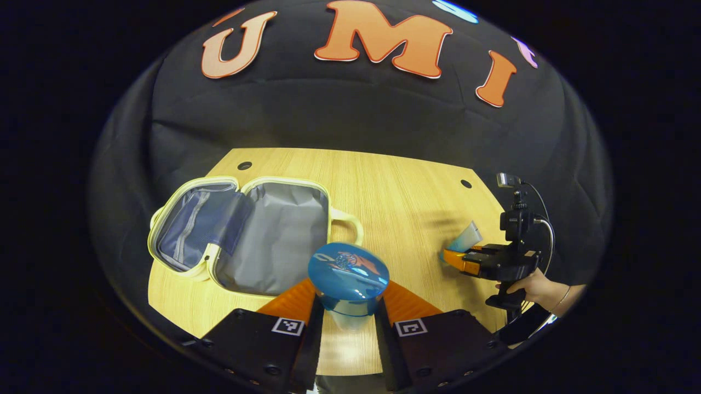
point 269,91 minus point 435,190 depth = -17.4 cm
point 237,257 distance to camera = 30.7 cm
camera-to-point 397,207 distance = 50.2 cm
